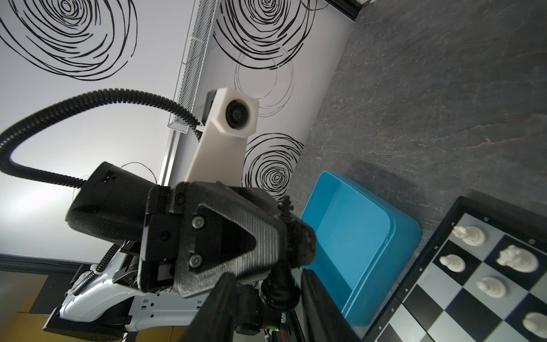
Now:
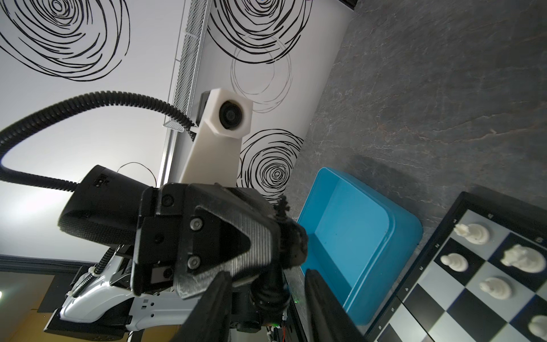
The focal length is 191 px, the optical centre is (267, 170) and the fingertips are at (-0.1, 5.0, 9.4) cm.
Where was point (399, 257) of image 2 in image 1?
[399, 259]
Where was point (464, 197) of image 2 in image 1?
[462, 201]
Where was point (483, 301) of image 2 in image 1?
[480, 300]
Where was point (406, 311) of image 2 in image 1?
[406, 311]
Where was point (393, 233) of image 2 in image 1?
[393, 235]
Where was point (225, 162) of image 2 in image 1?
[231, 161]
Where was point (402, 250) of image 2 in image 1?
[401, 252]
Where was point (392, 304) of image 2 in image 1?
[392, 304]
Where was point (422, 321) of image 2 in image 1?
[421, 320]
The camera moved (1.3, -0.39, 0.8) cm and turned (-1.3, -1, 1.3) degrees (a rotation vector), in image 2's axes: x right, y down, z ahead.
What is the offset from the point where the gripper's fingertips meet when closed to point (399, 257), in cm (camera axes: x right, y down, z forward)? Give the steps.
In image 1: (399, 259)
Lens distortion: small
With the camera's turn undone = (399, 259) rotated by (1.3, 1, -1.3) degrees = (405, 252)
Disparity in x = 405 − 399 = 6 px, too small to triangulate
Estimated depth ≈ 24.8 cm
Right of the camera ≈ 17.2 cm
Down from the camera ≈ 10.7 cm
From the fingertips = (right, down, depth) − fingertips = (17.2, 10.7, 24.8) − (-0.1, 5.0, 9.4) = (17.3, 5.7, 15.4) cm
Between the fingers? no
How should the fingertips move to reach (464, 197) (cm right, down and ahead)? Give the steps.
In image 1: (462, 201)
Lens distortion: small
With the camera's turn undone = (462, 201) rotated by (1.3, 1, -1.3) degrees = (469, 193)
Disparity in x = 469 − 464 = 5 px, too small to triangulate
Estimated depth ≈ 20.4 cm
Right of the camera ≈ 21.1 cm
Down from the camera ≈ 2.7 cm
From the fingertips = (right, down, depth) − fingertips = (21.1, 2.7, 20.4) − (-0.1, 5.0, 9.4) = (21.2, -2.3, 11.0) cm
Between the fingers? no
